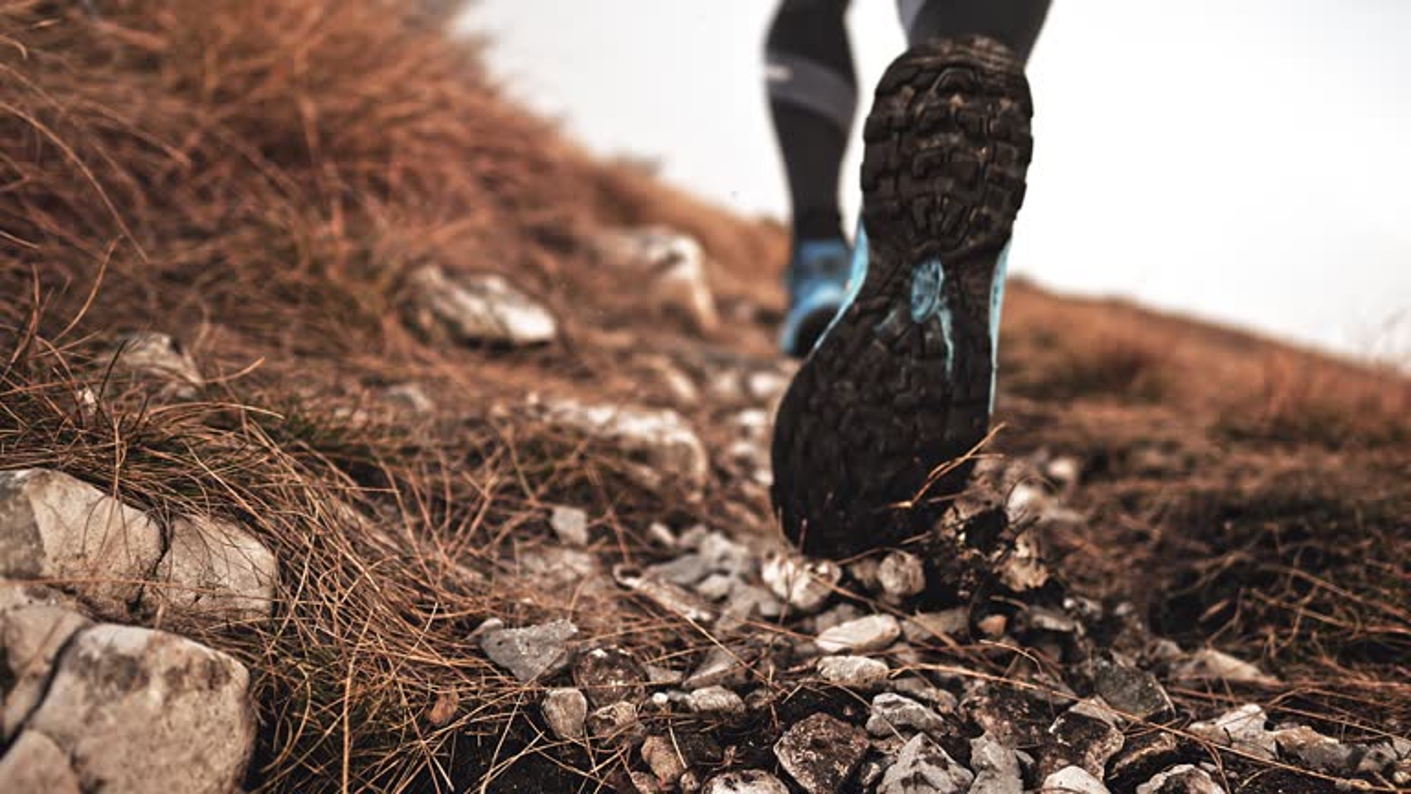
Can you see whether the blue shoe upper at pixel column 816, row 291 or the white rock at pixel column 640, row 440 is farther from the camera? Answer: blue shoe upper
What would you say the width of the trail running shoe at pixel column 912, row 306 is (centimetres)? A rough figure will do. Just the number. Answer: 9
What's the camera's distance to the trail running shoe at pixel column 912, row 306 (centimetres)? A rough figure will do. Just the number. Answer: 63
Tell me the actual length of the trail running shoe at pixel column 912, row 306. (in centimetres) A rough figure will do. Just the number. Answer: 33
